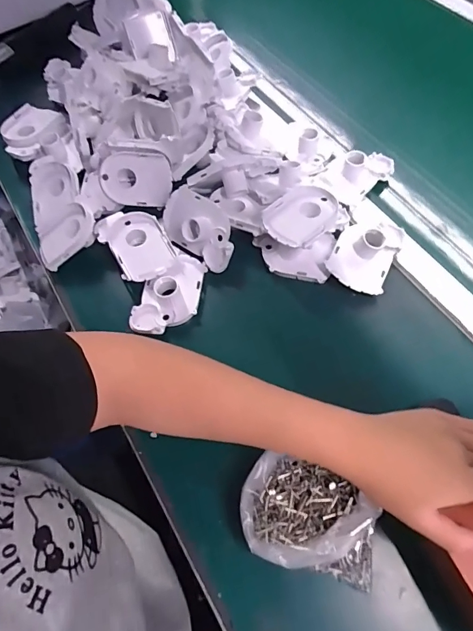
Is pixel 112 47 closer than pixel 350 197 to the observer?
No

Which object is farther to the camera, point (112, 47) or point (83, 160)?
point (112, 47)

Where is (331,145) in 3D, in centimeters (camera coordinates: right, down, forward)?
(12.5, -22.3, 54.6)

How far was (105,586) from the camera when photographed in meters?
0.29

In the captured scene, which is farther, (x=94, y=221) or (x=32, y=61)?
(x=32, y=61)

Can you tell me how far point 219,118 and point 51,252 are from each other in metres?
0.28

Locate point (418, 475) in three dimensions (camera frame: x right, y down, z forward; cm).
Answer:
(12.4, 10.8, 28.1)

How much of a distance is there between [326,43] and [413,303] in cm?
97.4

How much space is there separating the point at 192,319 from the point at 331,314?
0.15 m

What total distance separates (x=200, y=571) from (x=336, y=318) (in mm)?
275

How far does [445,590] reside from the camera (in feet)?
1.16

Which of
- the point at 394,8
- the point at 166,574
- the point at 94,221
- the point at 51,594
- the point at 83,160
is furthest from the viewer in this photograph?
the point at 394,8

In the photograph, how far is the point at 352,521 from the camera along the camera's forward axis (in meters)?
0.33

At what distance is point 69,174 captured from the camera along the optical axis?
52.6 centimetres

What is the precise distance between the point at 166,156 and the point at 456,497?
0.46 m

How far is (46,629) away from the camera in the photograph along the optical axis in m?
0.24

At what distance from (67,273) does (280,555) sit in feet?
1.24

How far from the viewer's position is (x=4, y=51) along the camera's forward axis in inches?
24.44

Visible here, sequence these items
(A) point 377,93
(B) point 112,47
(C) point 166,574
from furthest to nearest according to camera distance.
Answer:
(A) point 377,93 > (B) point 112,47 > (C) point 166,574

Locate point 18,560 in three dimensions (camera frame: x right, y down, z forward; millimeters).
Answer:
(-127, 143, 243)

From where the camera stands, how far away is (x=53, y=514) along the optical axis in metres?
0.28

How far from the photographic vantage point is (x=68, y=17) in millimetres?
683

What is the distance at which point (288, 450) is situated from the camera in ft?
1.04
